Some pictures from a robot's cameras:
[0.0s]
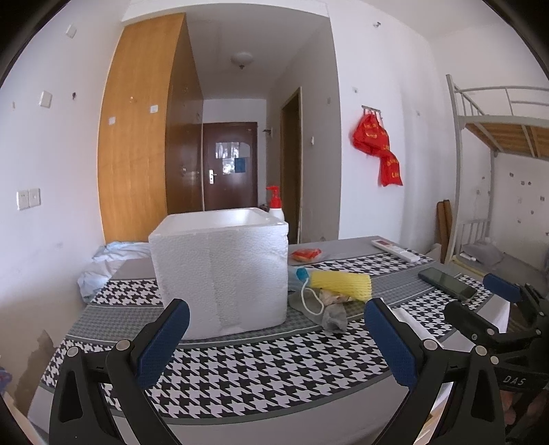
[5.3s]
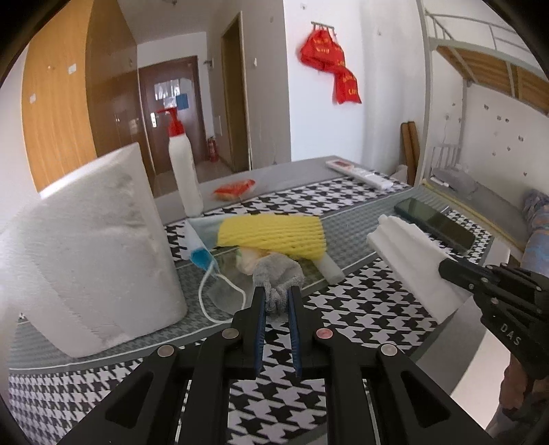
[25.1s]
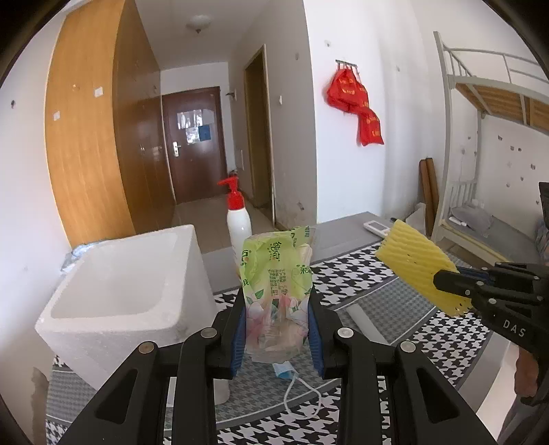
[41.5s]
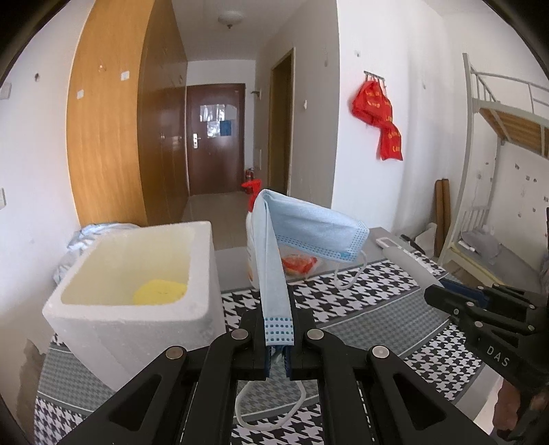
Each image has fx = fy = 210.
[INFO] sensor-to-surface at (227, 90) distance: 292.5 centimeters.
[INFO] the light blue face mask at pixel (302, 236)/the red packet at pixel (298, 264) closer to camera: The light blue face mask.
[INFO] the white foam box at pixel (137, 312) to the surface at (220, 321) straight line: 9.8 centimeters.
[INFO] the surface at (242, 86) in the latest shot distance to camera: 296.6 centimeters.
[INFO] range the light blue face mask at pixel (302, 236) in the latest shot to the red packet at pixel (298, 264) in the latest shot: 29.1 centimeters.
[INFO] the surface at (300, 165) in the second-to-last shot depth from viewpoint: 155.8 centimeters.
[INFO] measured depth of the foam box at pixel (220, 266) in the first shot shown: 25.3 centimeters.
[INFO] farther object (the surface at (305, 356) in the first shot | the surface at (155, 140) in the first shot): The surface at (155, 140) in the first shot.
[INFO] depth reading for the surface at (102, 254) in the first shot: 112.4 centimeters.
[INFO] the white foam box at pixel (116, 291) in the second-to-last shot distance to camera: 24.1 centimeters.
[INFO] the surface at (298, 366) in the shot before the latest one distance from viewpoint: 23.8 centimeters.
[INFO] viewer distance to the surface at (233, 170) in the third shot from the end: 283.5 centimeters.
